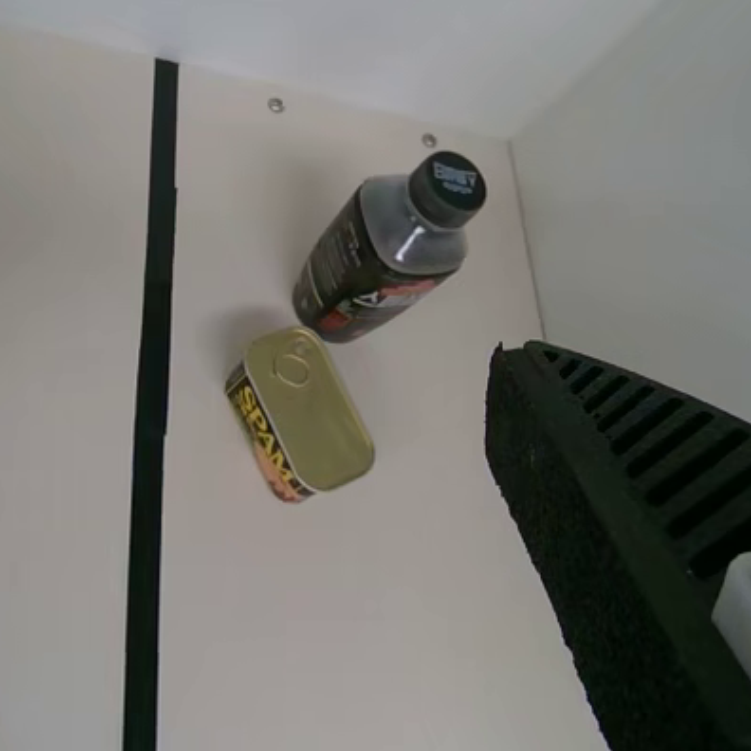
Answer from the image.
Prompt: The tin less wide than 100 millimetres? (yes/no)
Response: yes

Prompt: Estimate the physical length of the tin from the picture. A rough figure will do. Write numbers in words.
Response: ninety-nine millimetres

